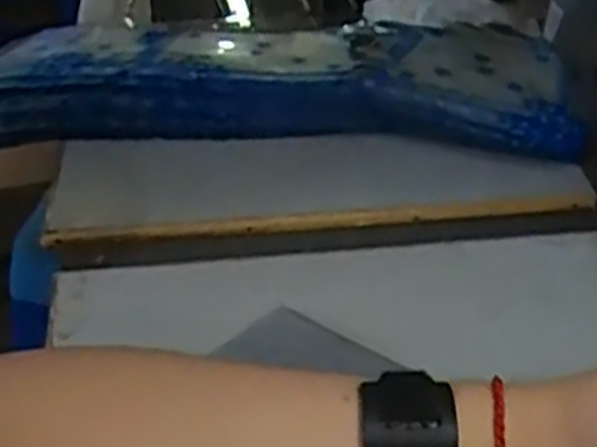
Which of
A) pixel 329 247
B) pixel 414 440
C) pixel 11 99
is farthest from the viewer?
pixel 11 99

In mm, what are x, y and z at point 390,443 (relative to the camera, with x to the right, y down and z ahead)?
(34, 83, 330)

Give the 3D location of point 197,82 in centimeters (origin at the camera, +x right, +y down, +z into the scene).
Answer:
(-7.5, -10.6, 65.5)

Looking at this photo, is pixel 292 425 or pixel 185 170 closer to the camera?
pixel 292 425

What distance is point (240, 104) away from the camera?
0.651 metres

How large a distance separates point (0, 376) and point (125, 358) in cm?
4.8

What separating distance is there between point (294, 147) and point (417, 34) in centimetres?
16.4

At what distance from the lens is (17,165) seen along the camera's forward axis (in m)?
1.501

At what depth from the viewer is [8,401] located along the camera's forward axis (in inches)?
12.89

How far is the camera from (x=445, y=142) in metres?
0.650

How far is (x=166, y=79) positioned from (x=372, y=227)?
0.194 metres

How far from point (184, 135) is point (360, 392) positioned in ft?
1.192

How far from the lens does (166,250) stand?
1.838 feet

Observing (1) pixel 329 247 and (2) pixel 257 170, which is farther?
(2) pixel 257 170

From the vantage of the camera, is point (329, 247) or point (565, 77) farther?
point (565, 77)

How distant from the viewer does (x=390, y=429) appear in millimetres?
332

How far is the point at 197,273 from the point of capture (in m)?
0.542

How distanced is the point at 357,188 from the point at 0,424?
0.402 meters

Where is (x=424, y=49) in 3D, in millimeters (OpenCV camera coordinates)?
(103, -143, 719)

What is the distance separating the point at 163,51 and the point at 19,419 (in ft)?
1.379

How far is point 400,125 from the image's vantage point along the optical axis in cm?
64.9

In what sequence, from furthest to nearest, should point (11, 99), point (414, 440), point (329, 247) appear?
point (11, 99) > point (329, 247) > point (414, 440)

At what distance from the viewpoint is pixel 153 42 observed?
2.332 feet
